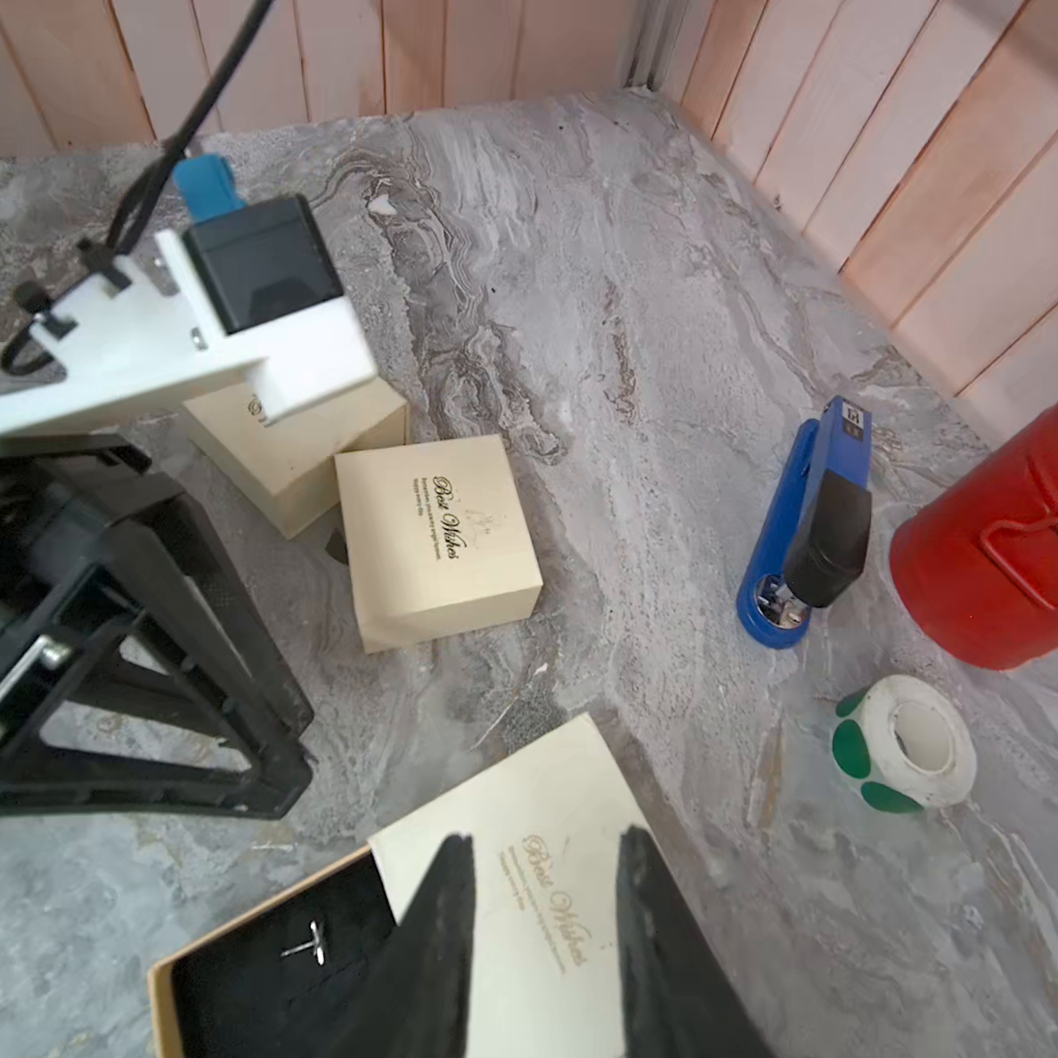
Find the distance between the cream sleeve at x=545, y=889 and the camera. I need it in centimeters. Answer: 20.6 cm
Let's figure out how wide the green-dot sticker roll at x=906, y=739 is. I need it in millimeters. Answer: 59 mm
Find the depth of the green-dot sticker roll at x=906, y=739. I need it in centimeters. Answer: 27.0 cm
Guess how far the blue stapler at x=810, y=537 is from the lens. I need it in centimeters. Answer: 27.4 cm
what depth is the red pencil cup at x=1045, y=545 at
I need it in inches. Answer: 10.3 in
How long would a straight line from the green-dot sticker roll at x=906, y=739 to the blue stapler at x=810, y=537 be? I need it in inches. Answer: 3.8 in
